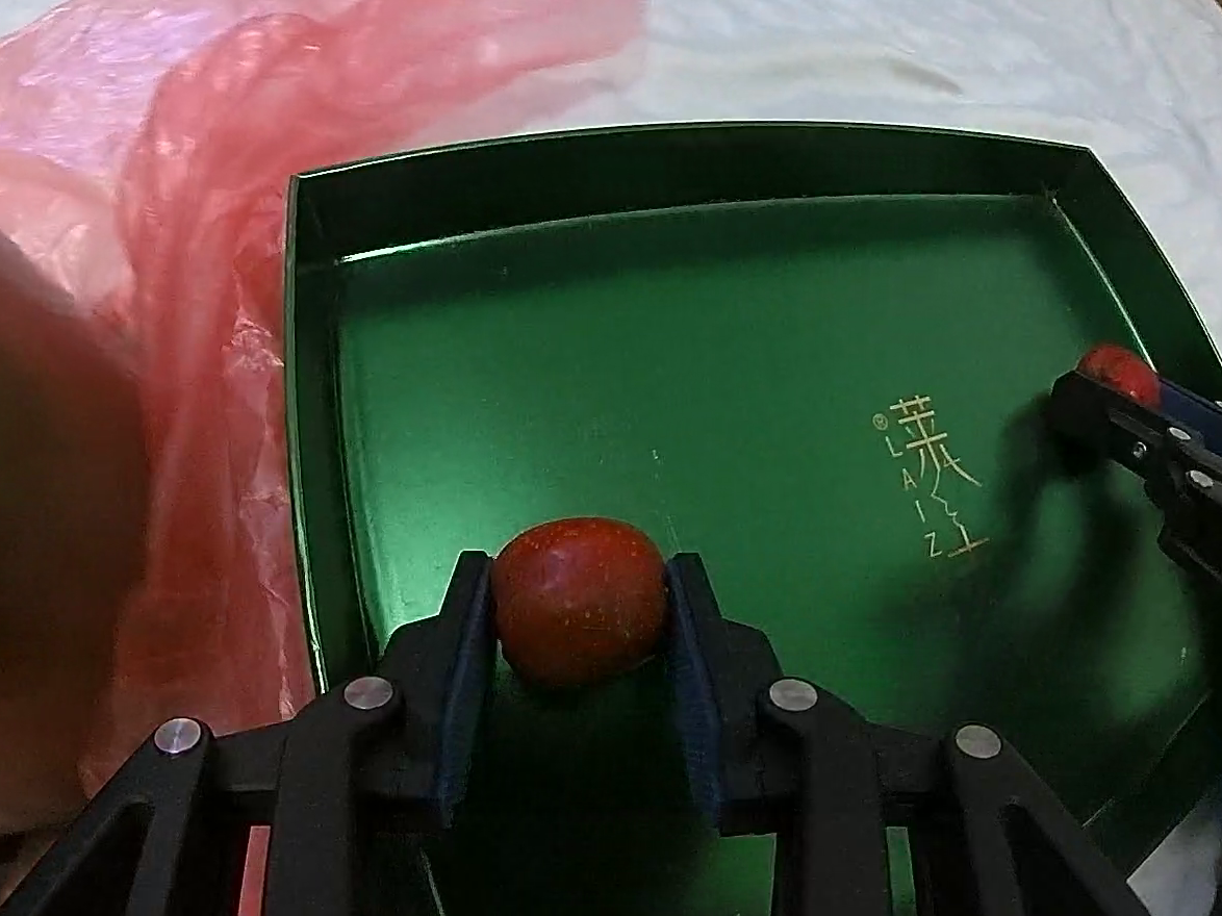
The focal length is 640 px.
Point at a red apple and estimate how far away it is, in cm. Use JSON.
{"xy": [579, 587], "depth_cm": 10.0}
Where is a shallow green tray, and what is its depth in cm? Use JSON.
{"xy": [712, 338], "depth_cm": 15.3}
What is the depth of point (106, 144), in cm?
15.6
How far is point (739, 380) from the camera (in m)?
0.149
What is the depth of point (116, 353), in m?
0.115
